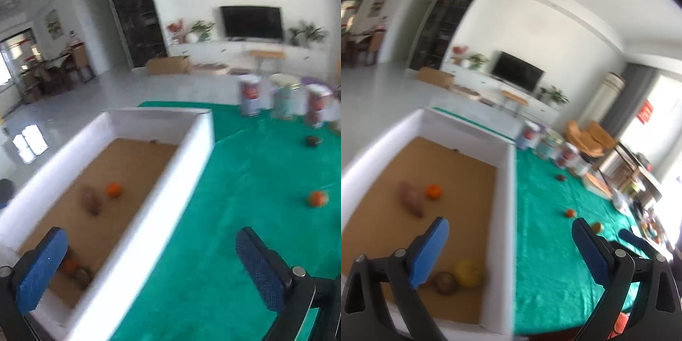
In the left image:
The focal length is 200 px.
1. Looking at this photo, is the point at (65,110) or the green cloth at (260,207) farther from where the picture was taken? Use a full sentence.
Comparing the point at (65,110) with the green cloth at (260,207), the object at greater depth is the point at (65,110).
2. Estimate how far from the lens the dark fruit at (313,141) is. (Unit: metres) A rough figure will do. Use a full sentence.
Seen from the camera, the dark fruit at (313,141) lies at a depth of 0.41 m.
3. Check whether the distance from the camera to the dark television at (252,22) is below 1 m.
no
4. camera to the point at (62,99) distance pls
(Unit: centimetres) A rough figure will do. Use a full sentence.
The range from the camera to the point at (62,99) is 317 cm.
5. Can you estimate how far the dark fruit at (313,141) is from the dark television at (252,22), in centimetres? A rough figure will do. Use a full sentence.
Taking depth into account, the dark television at (252,22) and the dark fruit at (313,141) are 263 cm apart.
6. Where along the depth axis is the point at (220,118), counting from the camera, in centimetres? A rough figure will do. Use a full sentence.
In this image, the depth of the point at (220,118) is roughly 56 cm.
